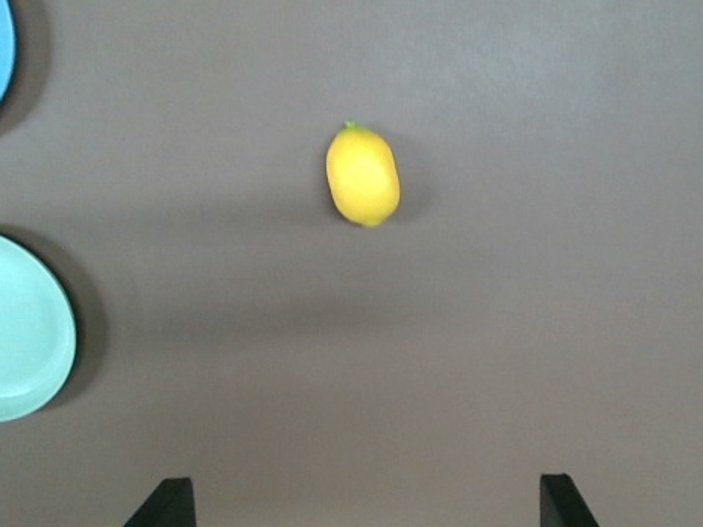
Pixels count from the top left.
Operator: How much is the distance from the spot at (436, 432) to the spot at (497, 161)? In centimeters, please.
Robot: 28.5 centimeters
Operator: How much is the distance from the spot at (668, 318) to the spot at (488, 479)? In centimeters, please.
Robot: 25.4 centimeters
Operator: How much is the distance from the spot at (61, 102) to the spot at (193, 145)? In centimeters, please.
Robot: 12.3 centimeters
Operator: Find the depth of the spot at (61, 102). In centimeters, please.
Robot: 55.8 centimeters
Operator: Compute the depth of the spot at (436, 432) in camera coordinates. In centimeters, please.
Robot: 61.1 centimeters
Operator: I want to know how far the spot at (488, 479) is from the camera. In centimeters, please.
Robot: 62.0 centimeters
